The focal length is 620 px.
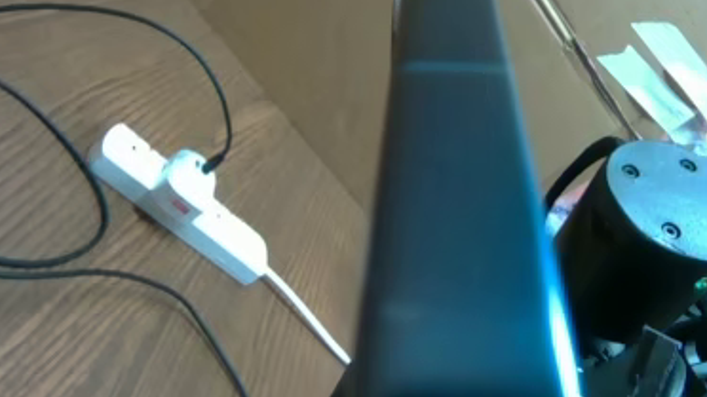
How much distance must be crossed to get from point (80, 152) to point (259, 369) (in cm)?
25.7

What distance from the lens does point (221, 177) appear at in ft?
2.44

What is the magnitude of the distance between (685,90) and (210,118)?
2.376 ft

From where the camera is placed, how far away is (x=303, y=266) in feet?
2.57

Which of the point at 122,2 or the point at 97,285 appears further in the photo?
the point at 122,2

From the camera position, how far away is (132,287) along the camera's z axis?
0.53 meters

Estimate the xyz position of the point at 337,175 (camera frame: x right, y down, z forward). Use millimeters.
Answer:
(-26, -40, 1065)

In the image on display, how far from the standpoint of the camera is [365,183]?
106.0cm

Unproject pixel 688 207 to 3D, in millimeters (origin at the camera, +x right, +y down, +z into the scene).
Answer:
(116, 3, 205)

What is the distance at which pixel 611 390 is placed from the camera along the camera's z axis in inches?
6.16

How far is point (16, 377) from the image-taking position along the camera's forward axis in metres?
0.40

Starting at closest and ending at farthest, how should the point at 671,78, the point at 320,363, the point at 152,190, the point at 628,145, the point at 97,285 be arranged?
the point at 628,145 → the point at 97,285 → the point at 152,190 → the point at 320,363 → the point at 671,78

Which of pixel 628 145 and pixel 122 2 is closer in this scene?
pixel 628 145

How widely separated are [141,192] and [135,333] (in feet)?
0.45

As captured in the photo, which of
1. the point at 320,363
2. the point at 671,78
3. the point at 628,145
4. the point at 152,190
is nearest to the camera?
the point at 628,145

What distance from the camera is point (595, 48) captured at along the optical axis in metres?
0.92

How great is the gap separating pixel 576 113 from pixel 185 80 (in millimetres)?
601

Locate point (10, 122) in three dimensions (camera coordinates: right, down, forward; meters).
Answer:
(-0.277, -0.062, 0.515)

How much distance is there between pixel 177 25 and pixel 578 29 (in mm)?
595

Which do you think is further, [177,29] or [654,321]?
[177,29]

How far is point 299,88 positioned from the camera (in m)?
1.01

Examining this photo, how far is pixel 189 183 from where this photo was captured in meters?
0.58

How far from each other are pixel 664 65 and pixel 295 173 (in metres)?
0.60
